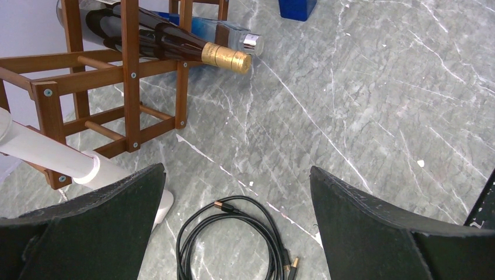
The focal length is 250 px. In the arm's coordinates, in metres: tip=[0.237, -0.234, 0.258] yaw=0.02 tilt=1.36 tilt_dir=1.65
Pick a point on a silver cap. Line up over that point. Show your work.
Silver cap: at (253, 42)
Going straight down, the gripper lands at: (283, 228)
Error right in the image ≈ -0.023 m
Error up in the image ≈ 0.275 m
Image right, in the arm's axes = (cos(yaw), sin(yaw)) = (cos(0.02), sin(0.02)) = (1.000, 0.020)
Image up, in the arm's axes = (-sin(yaw), cos(yaw)) = (-0.020, 1.000)
Move = error right × image right + error up × image up = -0.023 × (1.000, 0.020) + 0.275 × (-0.020, 1.000) = (-0.029, 0.275) m
New position = tip + move = (0.237, -0.234) + (-0.029, 0.275) = (0.208, 0.041) m
Length of the move = √((-0.029)² + 0.275²) = 0.277 m
Lined up to begin with (within 0.02 m)? 0.277 ≥ 0.02, so no
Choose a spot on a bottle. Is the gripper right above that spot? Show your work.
Bottle: at (167, 43)
Going straight down, the gripper lands at: (283, 228)
Error right in the image ≈ -0.135 m
Error up in the image ≈ 0.234 m
Image right, in the arm's axes = (cos(yaw), sin(yaw)) = (cos(0.02), sin(0.02)) = (1.000, 0.020)
Image up, in the arm's axes = (-sin(yaw), cos(yaw)) = (-0.020, 1.000)
Move = error right × image right + error up × image up = -0.135 × (1.000, 0.020) + 0.234 × (-0.020, 1.000) = (-0.140, 0.231) m
New position = tip + move = (0.237, -0.234) + (-0.140, 0.231) = (0.097, -0.003) m
Length of the move = √((-0.140)² + 0.231²) = 0.270 m
Lined up (within 0.02 m)? 0.270 ≥ 0.02, so no
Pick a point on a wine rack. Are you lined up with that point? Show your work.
Wine rack: at (45, 88)
Going straight down, the gripper lands at: (283, 228)
Error right in the image ≈ -0.204 m
Error up in the image ≈ 0.105 m
Image right, in the arm's axes = (cos(yaw), sin(yaw)) = (cos(0.02), sin(0.02)) = (1.000, 0.020)
Image up, in the arm's axes = (-sin(yaw), cos(yaw)) = (-0.020, 1.000)
Move = error right × image right + error up × image up = -0.204 × (1.000, 0.020) + 0.105 × (-0.020, 1.000) = (-0.206, 0.101) m
New position = tip + move = (0.237, -0.234) + (-0.206, 0.101) = (0.031, -0.133) m
Length of the move = √((-0.206)² + 0.101²) = 0.229 m
Lined up (within 0.02 m)? 0.229 ≥ 0.02, so no
